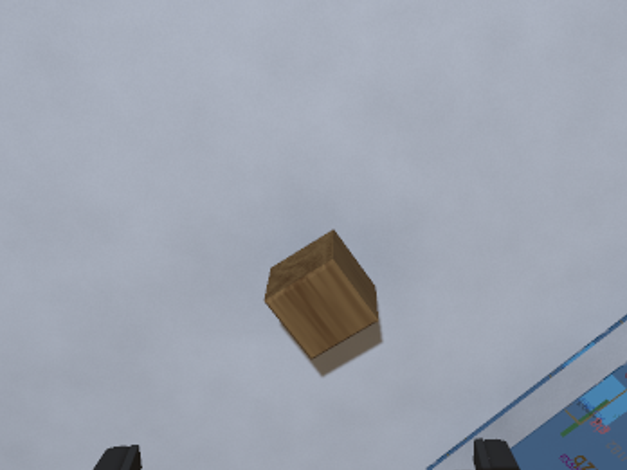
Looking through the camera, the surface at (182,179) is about 26.7cm away.
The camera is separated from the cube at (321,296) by 25.1cm.
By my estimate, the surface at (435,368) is 29.4cm from the camera.
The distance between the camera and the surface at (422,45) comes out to 24.5cm.
